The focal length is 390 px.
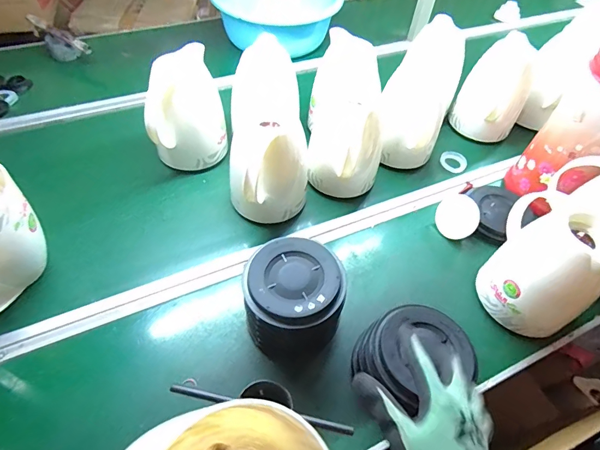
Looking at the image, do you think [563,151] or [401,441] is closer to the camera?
[401,441]

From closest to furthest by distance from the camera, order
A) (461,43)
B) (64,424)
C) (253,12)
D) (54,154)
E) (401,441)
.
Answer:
1. (401,441)
2. (64,424)
3. (54,154)
4. (461,43)
5. (253,12)

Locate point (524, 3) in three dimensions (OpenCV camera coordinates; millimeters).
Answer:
(1078, -1066, 1858)

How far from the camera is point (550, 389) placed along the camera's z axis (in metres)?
1.311

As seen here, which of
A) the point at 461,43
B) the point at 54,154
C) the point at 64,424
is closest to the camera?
the point at 64,424

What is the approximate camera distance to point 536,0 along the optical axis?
186.5 cm

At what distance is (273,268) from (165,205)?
1.080ft

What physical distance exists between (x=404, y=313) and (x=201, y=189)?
473 mm

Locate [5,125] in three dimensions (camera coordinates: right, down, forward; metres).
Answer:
(-0.640, -0.216, 0.841)

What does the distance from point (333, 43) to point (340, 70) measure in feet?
0.212

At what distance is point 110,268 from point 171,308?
0.451 feet

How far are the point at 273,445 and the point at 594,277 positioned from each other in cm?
51.4

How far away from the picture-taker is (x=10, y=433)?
52.7 cm

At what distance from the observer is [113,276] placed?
67.3 cm

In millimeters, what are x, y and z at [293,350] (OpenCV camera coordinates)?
(-10, 198, 611)

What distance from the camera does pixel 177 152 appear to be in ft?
2.553

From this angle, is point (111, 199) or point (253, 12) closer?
point (111, 199)

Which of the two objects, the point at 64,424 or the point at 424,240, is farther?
the point at 424,240

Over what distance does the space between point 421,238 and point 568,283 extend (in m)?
0.266

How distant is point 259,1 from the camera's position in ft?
3.877

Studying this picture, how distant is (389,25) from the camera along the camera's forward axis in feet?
4.003

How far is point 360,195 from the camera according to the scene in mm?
829

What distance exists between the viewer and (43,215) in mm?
713
